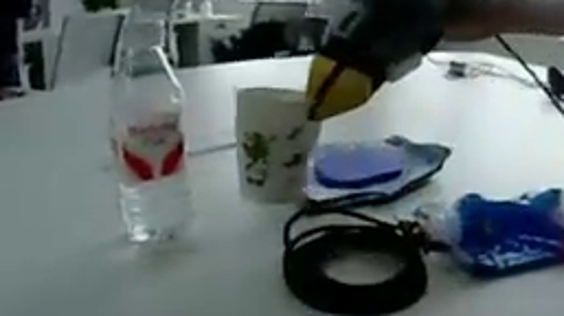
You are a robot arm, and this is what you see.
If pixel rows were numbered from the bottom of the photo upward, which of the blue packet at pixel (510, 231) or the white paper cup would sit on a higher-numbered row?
The white paper cup
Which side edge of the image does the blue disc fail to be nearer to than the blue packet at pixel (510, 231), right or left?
Right
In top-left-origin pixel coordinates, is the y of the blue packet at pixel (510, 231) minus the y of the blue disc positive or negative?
Positive
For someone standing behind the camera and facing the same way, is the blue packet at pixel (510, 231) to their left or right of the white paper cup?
Right
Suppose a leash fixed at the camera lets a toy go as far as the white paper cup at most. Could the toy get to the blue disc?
No
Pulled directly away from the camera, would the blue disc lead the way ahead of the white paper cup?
Yes
